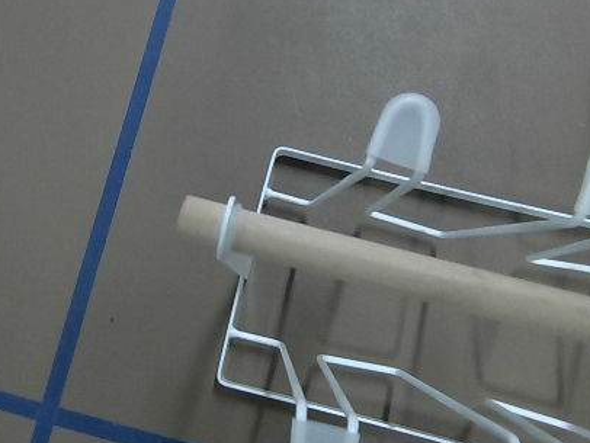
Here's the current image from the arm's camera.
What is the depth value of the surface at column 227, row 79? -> 38.6 centimeters
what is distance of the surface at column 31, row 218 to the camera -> 37.4 centimeters
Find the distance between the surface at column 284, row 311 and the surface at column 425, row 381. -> 8.2 centimeters
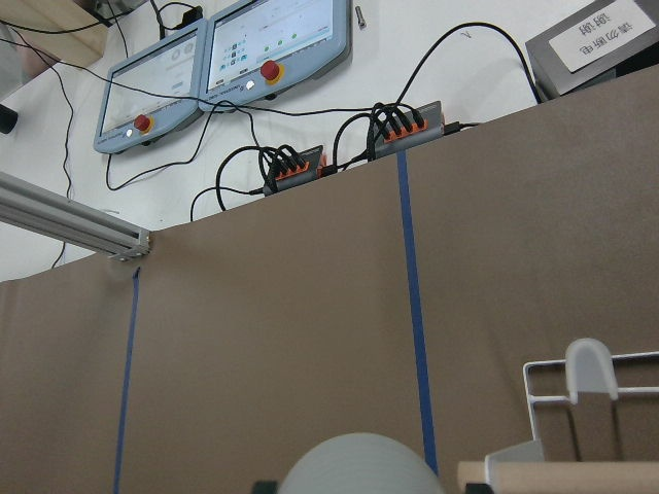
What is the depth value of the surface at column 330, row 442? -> 18.1 centimeters
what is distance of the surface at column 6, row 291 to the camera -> 83.5 centimeters
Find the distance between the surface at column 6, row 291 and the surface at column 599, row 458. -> 91.3 centimeters
